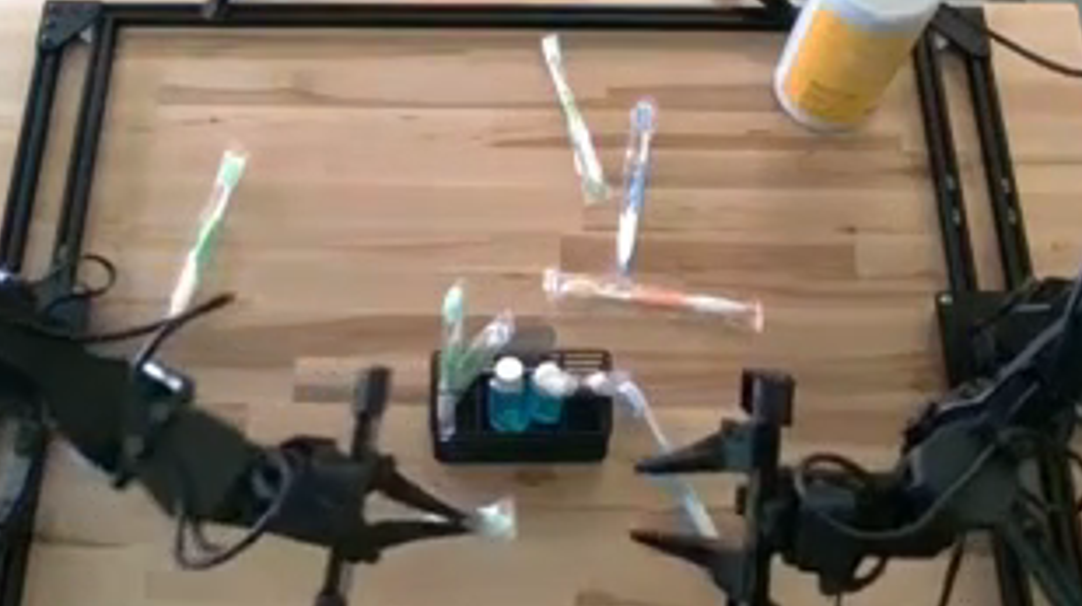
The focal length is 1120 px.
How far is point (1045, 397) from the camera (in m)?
0.724
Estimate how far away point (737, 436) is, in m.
0.740
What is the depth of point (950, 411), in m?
0.757
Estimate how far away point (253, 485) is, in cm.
70.7
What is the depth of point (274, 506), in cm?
70.2
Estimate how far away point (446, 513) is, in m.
0.729
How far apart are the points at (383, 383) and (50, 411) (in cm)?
20.8
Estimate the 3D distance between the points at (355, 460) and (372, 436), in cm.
1.9
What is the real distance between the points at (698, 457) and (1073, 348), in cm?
24.7
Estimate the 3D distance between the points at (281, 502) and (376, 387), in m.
0.092
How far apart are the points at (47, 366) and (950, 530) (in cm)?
56.9
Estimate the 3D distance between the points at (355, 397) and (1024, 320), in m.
0.542
